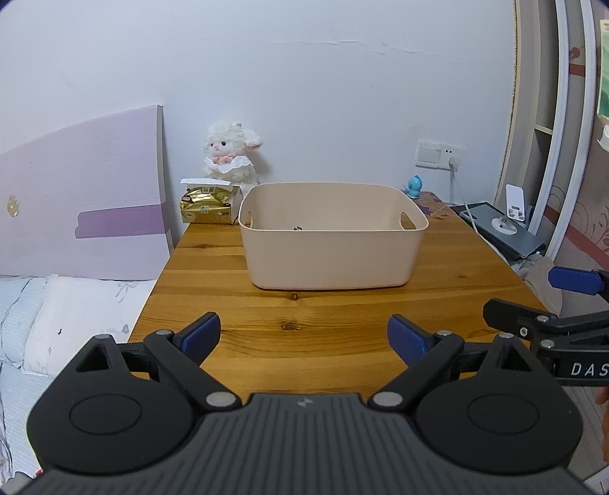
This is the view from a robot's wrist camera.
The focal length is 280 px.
Prompt: From where this photo was taken, how far away is the gold tissue pack at pixel (x=206, y=206), in centimetres?
Response: 65.3 cm.

Prompt: Determine the distance from the lilac headboard at pixel (x=88, y=197) to the bed at pixel (x=75, y=304). In centimetres, please.
Response: 36.4 cm.

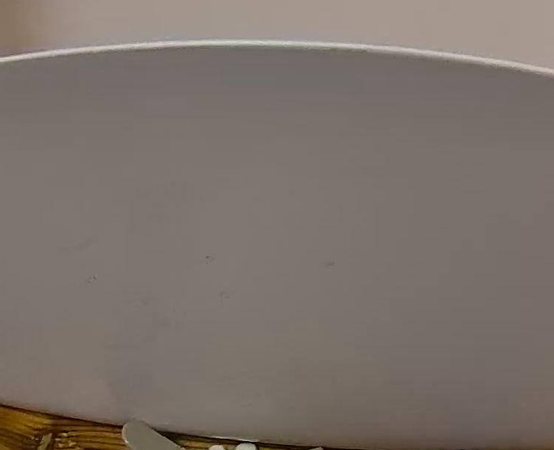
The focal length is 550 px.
Prompt: From where this photo was taken, how far away is the tall beige plastic tub at pixel (x=284, y=253), in centimetres?
Response: 10.6 cm.

Prompt: Determine the distance from the spot at pixel (x=278, y=378) to the tall beige plastic tub at pixel (x=284, y=253). In centimetres, please.
Response: 3.9 cm.

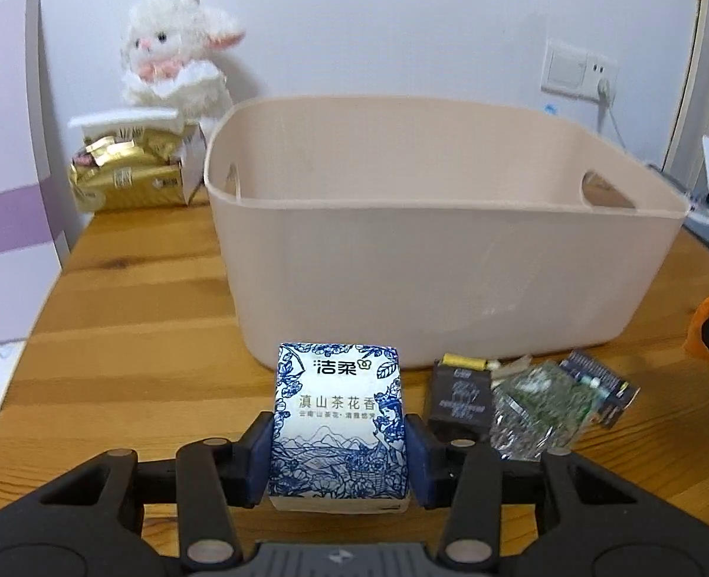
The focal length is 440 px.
Prompt: From where this photo was taken, how far away is the spot at pixel (x=643, y=391), in centimetres?
Response: 25.9 cm.

Prompt: Determine the distance from the spot at pixel (x=101, y=354) to the blue-and-white tissue pack at pixel (x=338, y=429). In centimetres, please.
Response: 21.1 cm.

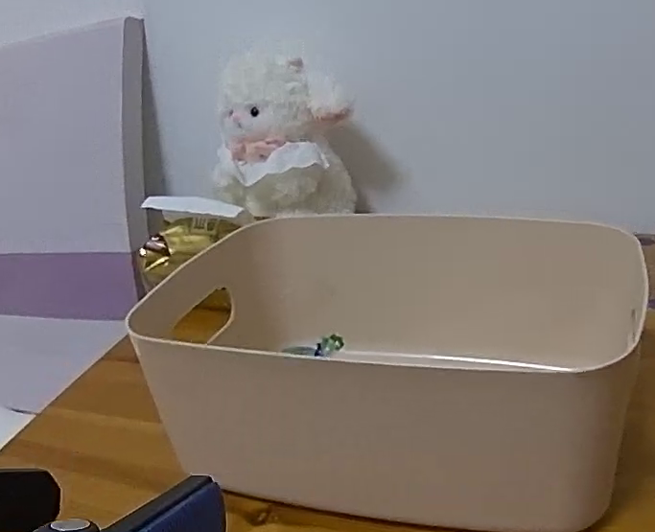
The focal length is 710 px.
Prompt: From where this photo was taken, how far away is the beige plastic bin at pixel (x=392, y=423), in centimetres?
Response: 34.9 cm.

Prompt: Determine the distance from the beige plastic bin at pixel (x=392, y=423) to the spot at pixel (x=258, y=99). In centimetres, please.
Response: 49.7 cm.

